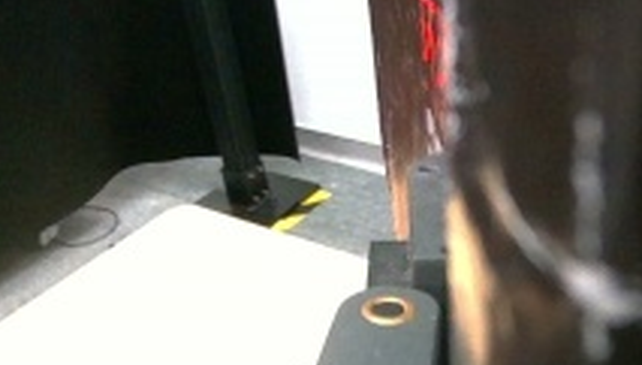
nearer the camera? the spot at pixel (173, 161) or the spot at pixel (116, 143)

spot at pixel (116, 143)

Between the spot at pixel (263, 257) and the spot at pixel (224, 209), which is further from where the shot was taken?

spot at pixel (224, 209)

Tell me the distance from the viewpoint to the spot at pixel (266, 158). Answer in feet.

7.3

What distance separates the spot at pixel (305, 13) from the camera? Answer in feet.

6.4

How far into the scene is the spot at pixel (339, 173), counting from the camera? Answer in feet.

6.9

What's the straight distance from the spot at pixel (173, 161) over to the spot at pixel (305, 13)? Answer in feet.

2.2

